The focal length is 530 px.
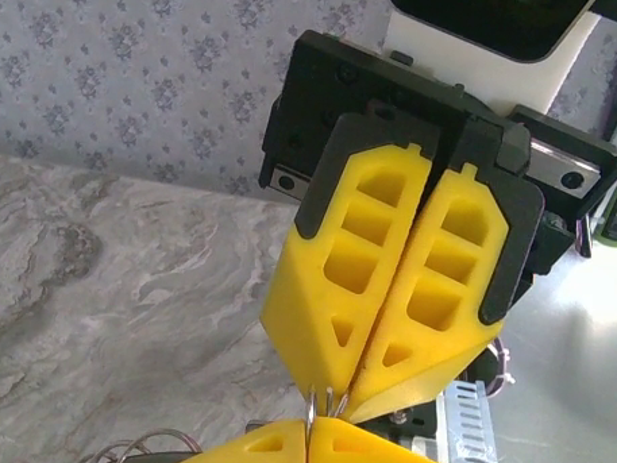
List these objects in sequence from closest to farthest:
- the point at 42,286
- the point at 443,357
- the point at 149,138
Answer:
the point at 443,357 → the point at 42,286 → the point at 149,138

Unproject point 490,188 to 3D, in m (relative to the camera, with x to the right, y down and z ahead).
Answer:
(0.045, -0.011, 0.132)

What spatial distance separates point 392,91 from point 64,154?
0.808m

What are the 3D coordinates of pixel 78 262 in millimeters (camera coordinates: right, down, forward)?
(-251, 34, 571)

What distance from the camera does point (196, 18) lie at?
701 mm

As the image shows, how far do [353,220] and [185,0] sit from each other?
0.661 metres

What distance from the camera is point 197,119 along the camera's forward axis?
2.540 feet

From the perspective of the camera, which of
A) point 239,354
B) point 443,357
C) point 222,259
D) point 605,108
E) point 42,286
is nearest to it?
point 443,357

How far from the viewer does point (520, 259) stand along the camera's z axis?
125 millimetres

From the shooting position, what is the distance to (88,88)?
0.773 metres

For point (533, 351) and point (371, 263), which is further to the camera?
point (533, 351)

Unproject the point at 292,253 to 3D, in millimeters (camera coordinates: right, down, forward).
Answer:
(-4, 5, 118)

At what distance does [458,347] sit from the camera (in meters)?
0.114

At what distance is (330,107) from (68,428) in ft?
1.196

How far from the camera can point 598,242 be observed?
2.411 ft

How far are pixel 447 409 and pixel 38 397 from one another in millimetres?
348

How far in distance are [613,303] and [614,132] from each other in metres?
0.211

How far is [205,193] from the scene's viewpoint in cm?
72.7

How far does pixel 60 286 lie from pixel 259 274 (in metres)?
0.209

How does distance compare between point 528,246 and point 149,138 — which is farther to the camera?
point 149,138

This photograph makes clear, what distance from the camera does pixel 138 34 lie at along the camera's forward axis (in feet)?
2.370

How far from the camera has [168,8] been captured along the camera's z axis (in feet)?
2.297
